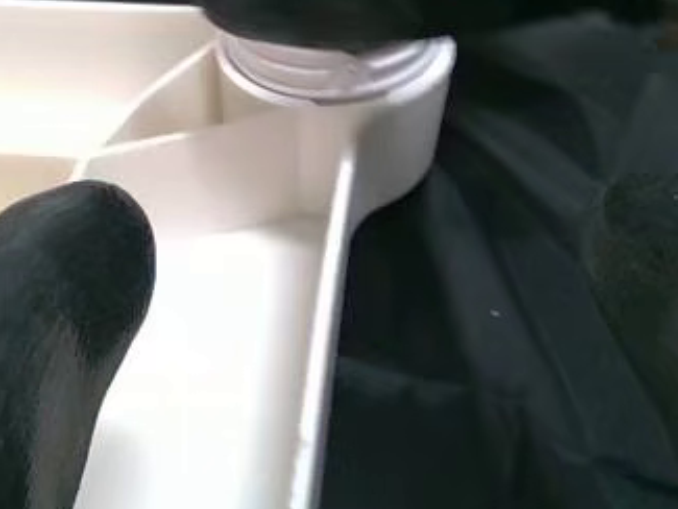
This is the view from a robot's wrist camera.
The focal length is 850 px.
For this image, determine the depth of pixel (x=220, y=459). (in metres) 0.146
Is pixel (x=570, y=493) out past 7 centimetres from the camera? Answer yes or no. yes
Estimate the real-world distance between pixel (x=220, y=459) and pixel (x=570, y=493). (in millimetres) 59
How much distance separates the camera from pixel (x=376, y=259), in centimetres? 18.0
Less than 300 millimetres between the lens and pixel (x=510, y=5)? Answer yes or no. yes
